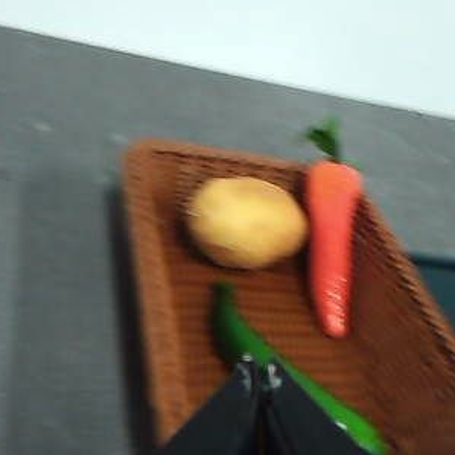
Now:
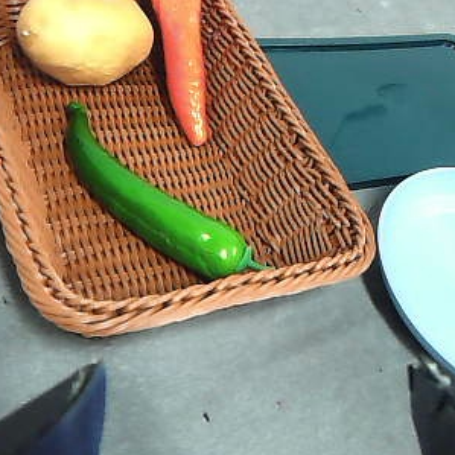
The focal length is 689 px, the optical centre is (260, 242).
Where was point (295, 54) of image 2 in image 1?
[429, 269]
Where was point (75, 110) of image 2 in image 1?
[223, 287]
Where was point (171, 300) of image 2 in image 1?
out of view
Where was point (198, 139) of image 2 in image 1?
[336, 331]
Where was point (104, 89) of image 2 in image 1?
[250, 273]
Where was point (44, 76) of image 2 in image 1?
[198, 256]
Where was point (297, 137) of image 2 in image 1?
[442, 341]
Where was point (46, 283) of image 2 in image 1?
hidden
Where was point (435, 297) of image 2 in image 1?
out of view
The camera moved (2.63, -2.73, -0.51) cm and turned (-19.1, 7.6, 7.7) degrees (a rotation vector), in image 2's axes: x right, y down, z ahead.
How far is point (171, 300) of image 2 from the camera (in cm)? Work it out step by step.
Match in image 1: out of view, so can't triangulate
Estimated depth ≈ 32.3 cm
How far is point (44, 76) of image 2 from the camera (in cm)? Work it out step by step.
Match in image 1: (198, 256)
Lens distortion: small
Without the rotation = (198, 256) rotated by (19.1, -7.6, -7.7) degrees = (85, 33)
Parallax in y = 33 − 76 = -43 px
Pixels from centre = 33 − 242 = -209 px
Depth = (focal length × move down − pixels from centre × move ahead) ÷ parallax = (689 × (-2.73) − (-209) × (-0.51)) ÷ (-43) = (-1880.97 − 106.59) ÷ (-43) = -1987.56 ÷ (-43) = 46.2 cm
